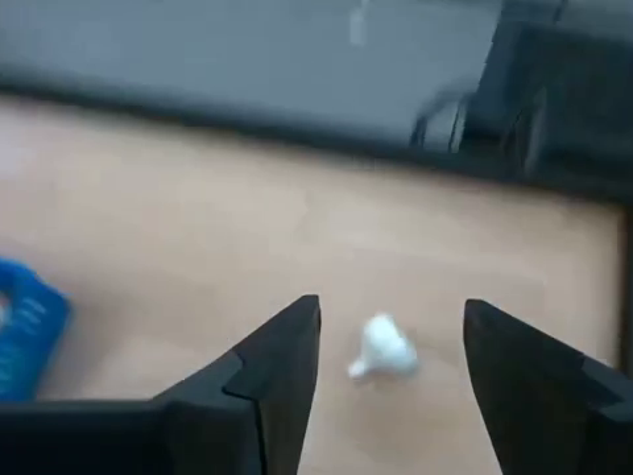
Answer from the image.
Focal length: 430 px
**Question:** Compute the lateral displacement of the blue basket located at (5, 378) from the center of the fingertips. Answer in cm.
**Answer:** left by 21.8

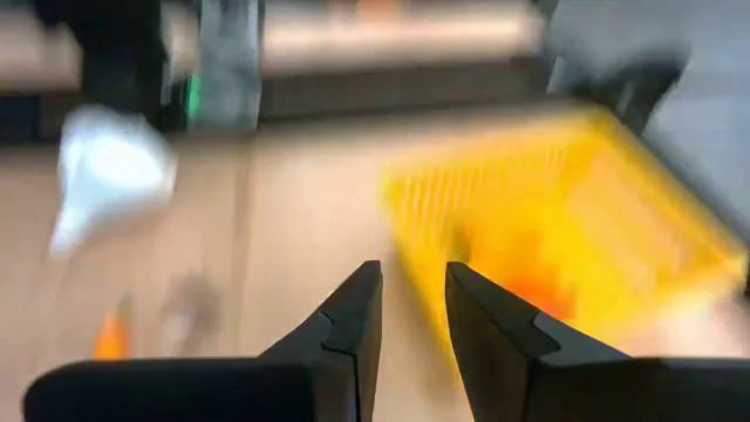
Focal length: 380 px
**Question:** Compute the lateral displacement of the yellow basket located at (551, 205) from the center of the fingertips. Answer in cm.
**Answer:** right by 11.2

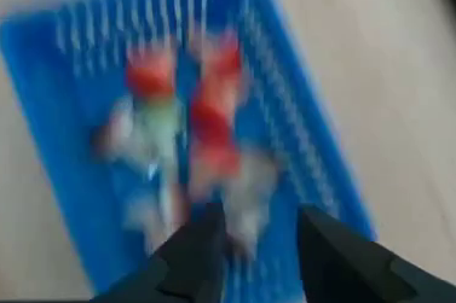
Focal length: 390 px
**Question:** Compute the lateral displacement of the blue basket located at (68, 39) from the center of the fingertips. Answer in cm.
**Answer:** left by 8.2

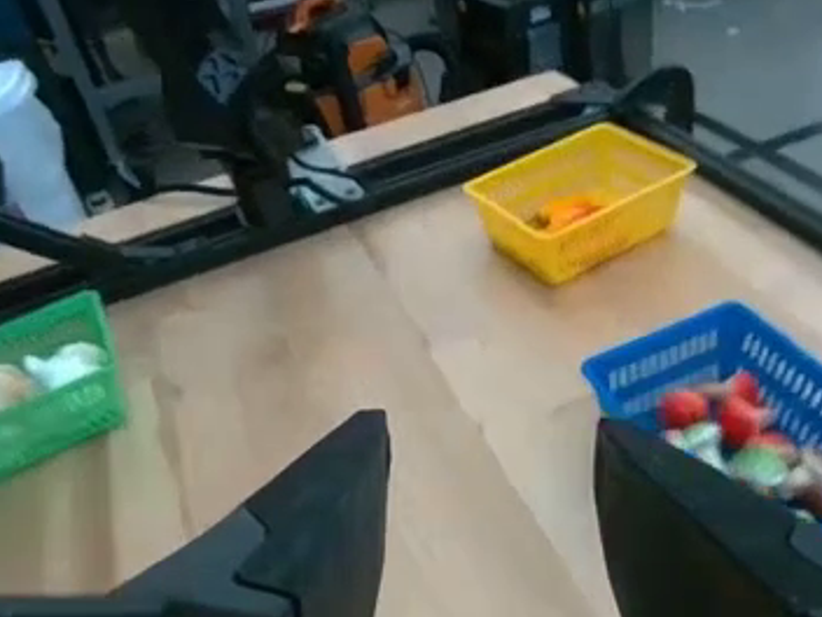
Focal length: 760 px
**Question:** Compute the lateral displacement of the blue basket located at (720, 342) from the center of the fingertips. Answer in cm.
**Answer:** right by 16.9

